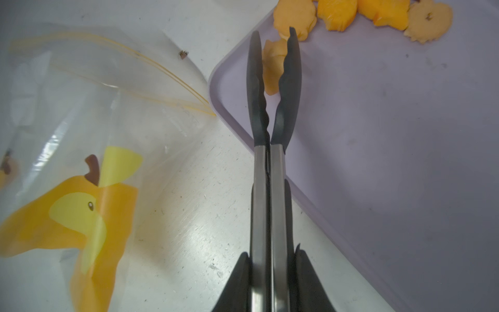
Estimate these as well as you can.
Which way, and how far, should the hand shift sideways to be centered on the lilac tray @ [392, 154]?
12.8 cm to the right or so.
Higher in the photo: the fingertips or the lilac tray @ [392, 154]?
In the photo, the lilac tray @ [392, 154] appears higher than the fingertips.
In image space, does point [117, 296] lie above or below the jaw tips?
Point [117, 296] appears below the jaw tips in the 2D image.
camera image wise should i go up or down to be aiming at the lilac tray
Shift up, then it points at the lilac tray.
